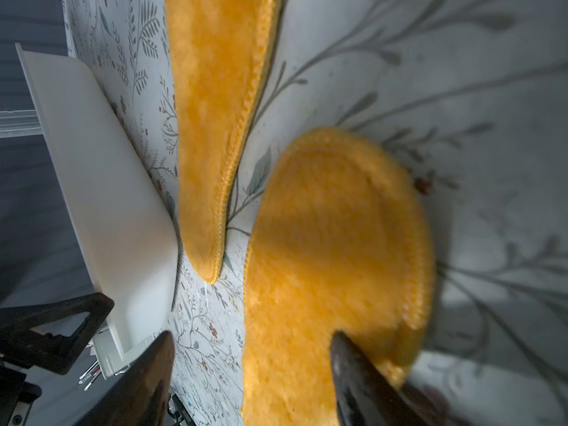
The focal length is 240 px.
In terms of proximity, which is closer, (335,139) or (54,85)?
(335,139)

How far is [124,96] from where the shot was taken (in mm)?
221

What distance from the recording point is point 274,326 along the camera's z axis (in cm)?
11.6

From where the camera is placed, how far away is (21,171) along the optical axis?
1.805 feet

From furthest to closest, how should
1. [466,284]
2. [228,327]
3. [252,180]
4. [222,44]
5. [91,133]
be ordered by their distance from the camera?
[91,133] → [228,327] → [252,180] → [222,44] → [466,284]

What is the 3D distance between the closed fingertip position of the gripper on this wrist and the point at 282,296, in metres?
0.021

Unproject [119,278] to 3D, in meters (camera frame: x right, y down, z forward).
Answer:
(-0.125, 0.046, 0.167)

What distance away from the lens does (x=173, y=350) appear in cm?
9.0

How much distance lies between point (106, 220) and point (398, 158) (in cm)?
19.1

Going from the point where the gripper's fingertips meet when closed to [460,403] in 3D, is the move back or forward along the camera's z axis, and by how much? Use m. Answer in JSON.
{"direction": "back", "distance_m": 0.021}

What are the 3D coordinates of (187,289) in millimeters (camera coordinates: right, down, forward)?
(-103, 75, 242)

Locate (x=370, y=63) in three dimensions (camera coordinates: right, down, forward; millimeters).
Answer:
(22, -36, 64)

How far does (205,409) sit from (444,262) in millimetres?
401

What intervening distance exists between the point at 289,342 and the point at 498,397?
2.67 inches

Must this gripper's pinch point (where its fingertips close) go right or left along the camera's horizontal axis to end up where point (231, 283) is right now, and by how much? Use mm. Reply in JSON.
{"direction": "left", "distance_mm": 25}

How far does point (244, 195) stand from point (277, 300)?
1.99 inches

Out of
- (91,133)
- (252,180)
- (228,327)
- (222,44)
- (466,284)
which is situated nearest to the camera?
(466,284)

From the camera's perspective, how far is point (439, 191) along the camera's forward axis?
6.2 centimetres

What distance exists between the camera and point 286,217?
9.6 centimetres

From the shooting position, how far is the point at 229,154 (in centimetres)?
11.1

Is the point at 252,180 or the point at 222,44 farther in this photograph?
the point at 252,180

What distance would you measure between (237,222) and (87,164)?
153mm

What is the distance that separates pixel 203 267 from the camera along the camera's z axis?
0.170 meters

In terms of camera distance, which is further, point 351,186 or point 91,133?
point 91,133

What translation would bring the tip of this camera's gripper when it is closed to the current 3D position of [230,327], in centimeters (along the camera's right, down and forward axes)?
(-3.1, 3.3, 8.7)

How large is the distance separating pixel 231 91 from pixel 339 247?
7.0cm

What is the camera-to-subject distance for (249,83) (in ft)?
0.288
